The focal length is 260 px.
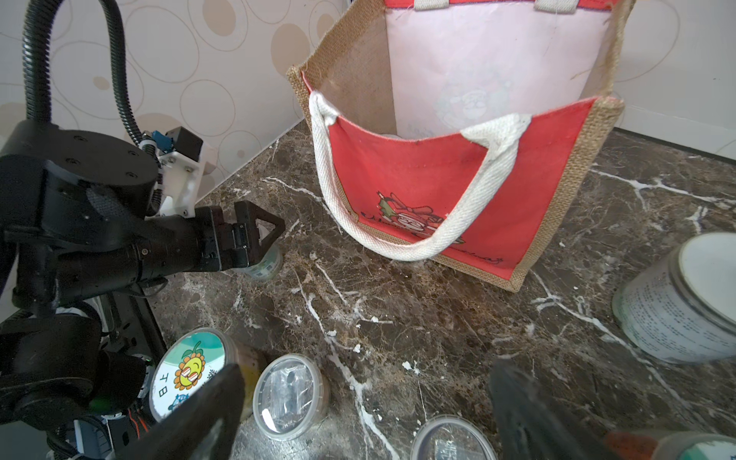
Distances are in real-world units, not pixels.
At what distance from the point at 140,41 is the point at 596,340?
2.461 feet

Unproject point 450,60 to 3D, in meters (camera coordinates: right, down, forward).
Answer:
(0.109, -0.203, 0.334)

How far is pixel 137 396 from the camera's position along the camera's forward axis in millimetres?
326

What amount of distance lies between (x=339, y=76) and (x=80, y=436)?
1.661ft

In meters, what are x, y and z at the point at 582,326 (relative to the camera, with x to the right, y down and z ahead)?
(0.243, 0.103, 0.289)

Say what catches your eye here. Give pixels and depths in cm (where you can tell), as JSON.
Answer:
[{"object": "white-lidded jar", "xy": [684, 303]}, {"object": "sunflower-sticker jar", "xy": [191, 370], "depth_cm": 26.0}, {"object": "labelled jar", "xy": [265, 268]}, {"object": "clear-lidded cup", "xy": [289, 394]}, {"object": "canvas bag", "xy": [457, 191], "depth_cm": 19.6}]

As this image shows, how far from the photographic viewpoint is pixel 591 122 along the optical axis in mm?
144

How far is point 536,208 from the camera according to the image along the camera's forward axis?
0.208m

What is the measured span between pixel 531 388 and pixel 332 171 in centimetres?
19.6

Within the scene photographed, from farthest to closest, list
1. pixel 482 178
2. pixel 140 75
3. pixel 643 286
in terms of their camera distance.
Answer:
pixel 140 75 > pixel 643 286 > pixel 482 178

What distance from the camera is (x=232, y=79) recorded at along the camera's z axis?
0.537m

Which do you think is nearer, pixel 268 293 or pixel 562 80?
pixel 562 80

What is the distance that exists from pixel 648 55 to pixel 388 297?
50.8 cm

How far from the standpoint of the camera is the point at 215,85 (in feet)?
1.711

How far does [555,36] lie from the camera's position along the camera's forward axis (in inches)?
10.52

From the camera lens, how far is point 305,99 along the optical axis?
22.5cm

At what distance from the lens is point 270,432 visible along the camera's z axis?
23.6 cm

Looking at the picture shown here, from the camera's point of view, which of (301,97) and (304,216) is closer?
(301,97)
